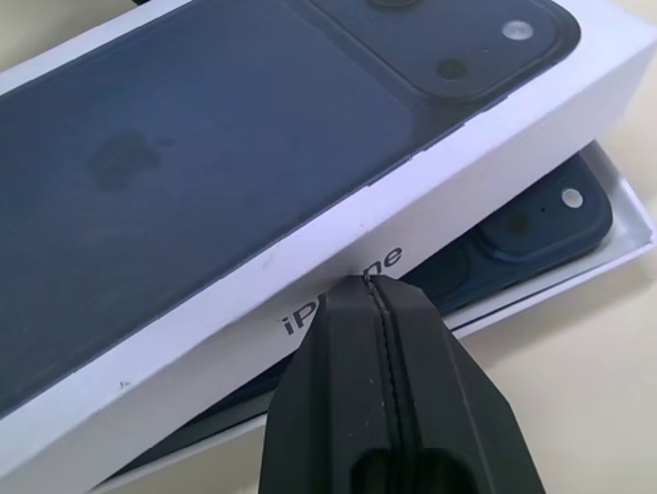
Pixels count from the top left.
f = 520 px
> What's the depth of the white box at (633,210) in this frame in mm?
135
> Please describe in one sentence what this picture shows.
A black gripper is positioned in front of a white iPhone box with a dark blue phone pictured on its lid, which lies at an angle across an open white tray holding a dark blue phone on a pale surface.
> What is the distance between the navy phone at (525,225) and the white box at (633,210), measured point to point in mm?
31
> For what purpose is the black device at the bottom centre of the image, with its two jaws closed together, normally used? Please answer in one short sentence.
It is a gripper, which is normally used for grasping and holding objects.
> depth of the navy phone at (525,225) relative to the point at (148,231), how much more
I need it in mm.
36
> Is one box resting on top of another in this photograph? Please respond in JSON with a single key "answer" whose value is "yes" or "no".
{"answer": "yes"}
